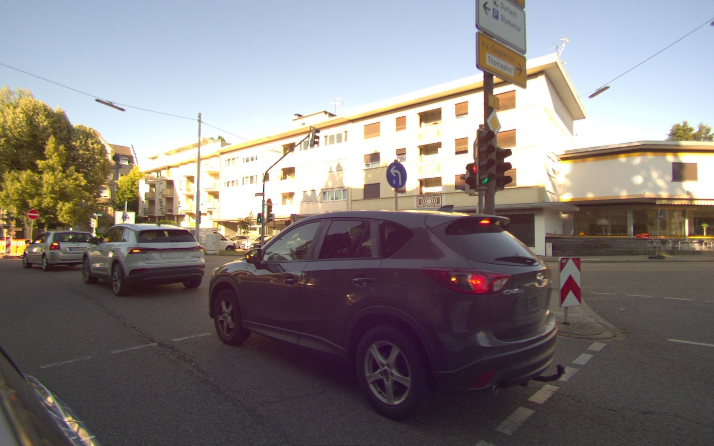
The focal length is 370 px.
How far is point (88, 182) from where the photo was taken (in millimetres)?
46904

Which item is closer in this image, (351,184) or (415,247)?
(415,247)

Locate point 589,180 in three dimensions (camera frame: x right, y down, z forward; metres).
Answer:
(17.39, -2.91, 27.10)

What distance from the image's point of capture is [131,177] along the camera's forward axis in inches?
2795

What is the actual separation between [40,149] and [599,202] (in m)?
57.3

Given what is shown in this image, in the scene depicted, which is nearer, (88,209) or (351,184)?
(351,184)

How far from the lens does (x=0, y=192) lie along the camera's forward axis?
43647 mm

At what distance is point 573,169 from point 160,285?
29.0 metres

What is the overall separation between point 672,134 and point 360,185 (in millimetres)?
55558

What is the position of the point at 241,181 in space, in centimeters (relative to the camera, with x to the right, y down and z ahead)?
(-1396, -499, 4715)

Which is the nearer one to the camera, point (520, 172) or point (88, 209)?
point (520, 172)

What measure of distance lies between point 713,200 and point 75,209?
2335 inches

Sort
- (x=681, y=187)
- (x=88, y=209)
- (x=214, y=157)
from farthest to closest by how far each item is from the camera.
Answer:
(x=214, y=157), (x=88, y=209), (x=681, y=187)

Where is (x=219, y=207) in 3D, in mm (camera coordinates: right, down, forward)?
(-17646, -1895, 49691)

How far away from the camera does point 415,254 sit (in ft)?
9.34

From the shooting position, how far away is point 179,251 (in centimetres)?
837

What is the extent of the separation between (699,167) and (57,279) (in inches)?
1421

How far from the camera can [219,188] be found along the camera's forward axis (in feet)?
164

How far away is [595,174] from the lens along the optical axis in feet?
88.0

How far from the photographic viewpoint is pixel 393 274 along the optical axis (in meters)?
4.94

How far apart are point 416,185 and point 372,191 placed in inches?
180

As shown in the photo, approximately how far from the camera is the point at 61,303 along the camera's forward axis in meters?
7.87

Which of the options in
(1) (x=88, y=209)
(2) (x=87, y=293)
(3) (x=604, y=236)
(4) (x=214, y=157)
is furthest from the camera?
(4) (x=214, y=157)
